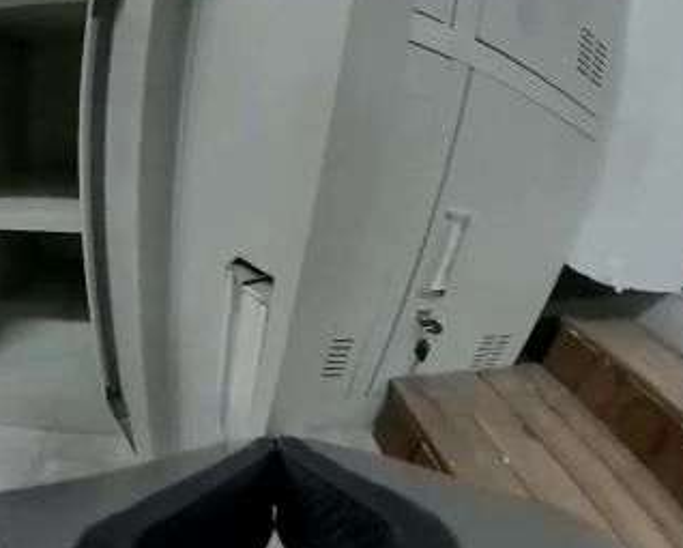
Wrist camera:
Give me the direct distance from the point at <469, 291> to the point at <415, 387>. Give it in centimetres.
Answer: approx. 14.6 centimetres
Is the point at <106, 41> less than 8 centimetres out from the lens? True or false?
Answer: false
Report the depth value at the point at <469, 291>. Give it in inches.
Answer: approx. 16.5 inches
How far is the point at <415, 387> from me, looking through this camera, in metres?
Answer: approx. 0.431 metres
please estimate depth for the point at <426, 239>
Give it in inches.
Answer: approx. 14.1 inches
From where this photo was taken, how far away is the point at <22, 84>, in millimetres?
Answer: approx. 361 millimetres
